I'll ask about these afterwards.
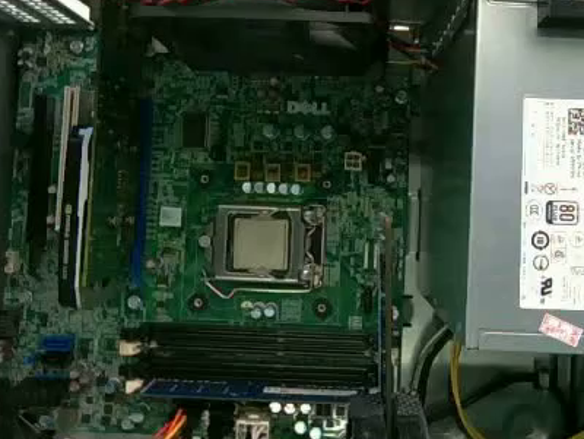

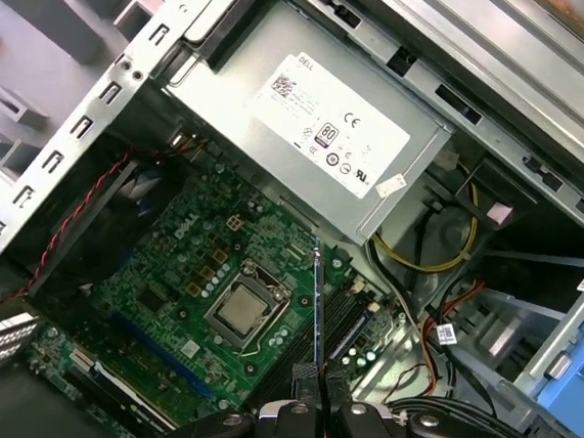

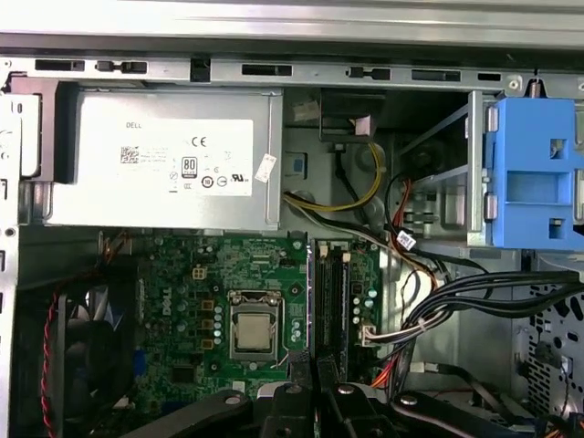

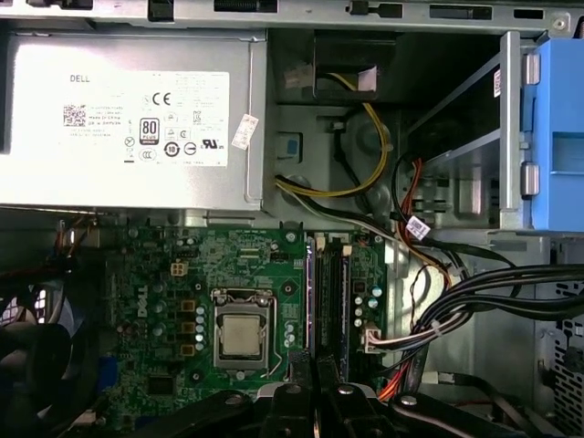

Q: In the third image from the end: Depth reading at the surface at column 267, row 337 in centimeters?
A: 34.9 cm
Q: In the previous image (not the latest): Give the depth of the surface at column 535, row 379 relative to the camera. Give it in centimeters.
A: 34.1 cm
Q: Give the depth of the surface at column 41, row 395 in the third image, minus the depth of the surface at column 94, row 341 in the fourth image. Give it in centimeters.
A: -5.3 cm
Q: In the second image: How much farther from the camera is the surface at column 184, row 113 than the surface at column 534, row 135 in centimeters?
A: 8.7 cm
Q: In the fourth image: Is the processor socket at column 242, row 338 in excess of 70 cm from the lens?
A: no
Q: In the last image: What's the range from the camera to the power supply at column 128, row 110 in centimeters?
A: 16.1 cm
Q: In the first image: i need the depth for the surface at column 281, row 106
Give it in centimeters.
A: 35.5 cm
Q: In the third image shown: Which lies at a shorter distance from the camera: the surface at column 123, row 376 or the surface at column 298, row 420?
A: the surface at column 298, row 420
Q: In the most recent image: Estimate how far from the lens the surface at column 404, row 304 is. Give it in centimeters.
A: 31.1 cm
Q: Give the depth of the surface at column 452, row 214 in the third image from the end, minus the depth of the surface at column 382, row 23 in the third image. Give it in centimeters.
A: 17.6 cm
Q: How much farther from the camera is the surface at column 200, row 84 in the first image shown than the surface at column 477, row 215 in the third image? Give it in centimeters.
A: 16.4 cm
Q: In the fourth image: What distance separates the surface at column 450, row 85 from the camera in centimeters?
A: 23.4 cm
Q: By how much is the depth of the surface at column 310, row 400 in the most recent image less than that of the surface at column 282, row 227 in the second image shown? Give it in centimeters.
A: 25.0 cm
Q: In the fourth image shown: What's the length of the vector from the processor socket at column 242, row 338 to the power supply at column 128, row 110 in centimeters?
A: 19.9 cm
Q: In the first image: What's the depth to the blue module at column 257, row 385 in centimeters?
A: 35.1 cm
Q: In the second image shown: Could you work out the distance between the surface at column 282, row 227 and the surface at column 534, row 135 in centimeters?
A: 20.8 cm
